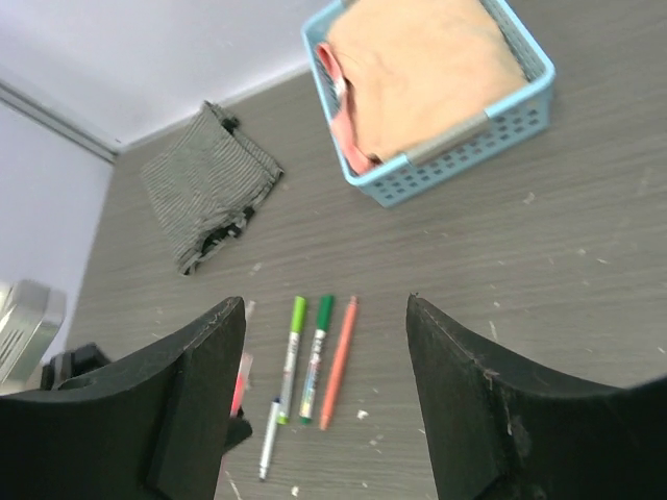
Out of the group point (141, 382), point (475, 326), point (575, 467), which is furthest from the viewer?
point (475, 326)

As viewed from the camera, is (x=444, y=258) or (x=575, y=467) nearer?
(x=575, y=467)

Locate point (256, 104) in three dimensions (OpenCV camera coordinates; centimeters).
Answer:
(-12.0, -25.3, 68.8)

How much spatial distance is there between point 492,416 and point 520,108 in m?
0.376

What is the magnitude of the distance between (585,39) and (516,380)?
1.647 ft

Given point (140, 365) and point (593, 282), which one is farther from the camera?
point (593, 282)

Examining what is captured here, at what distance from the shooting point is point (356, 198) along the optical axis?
511 mm

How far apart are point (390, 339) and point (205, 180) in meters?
0.410

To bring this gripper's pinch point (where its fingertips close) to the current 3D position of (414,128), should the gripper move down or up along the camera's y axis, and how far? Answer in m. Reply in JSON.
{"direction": "up", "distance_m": 0.146}

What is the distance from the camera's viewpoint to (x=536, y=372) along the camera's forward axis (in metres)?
0.079

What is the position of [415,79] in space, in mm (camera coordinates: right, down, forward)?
(95, -190, 443)

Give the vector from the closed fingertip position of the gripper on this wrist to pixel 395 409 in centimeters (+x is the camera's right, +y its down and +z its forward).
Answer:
(6.8, 13.2, 24.6)

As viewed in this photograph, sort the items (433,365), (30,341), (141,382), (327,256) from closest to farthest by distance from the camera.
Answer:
(141,382), (433,365), (30,341), (327,256)

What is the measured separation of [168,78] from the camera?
0.717 m

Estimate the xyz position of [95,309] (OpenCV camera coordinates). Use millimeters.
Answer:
(-408, 97, 713)

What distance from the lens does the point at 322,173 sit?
0.555 m

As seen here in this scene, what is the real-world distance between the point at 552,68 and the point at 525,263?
0.171 m

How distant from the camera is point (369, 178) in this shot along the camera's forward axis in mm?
406

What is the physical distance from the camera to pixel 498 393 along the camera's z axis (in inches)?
2.69

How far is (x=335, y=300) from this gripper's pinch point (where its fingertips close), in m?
0.326

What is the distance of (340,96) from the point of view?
47.6cm

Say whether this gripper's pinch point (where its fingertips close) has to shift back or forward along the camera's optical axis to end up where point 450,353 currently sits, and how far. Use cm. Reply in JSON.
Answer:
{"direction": "back", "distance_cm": 5.4}

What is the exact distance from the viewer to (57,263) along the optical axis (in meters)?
0.795

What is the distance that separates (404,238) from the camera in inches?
17.98

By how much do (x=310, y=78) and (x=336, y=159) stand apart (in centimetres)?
17.8

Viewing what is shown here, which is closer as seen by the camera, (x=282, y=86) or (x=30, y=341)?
(x=30, y=341)

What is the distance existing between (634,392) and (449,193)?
0.428 m
